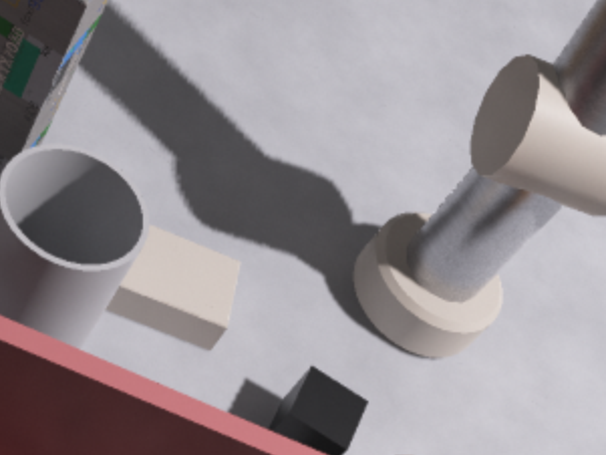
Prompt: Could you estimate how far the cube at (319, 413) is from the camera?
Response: about 26.0 inches

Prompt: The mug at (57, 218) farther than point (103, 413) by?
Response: about 4.5 inches

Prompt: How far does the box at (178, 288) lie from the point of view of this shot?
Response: about 26.8 inches

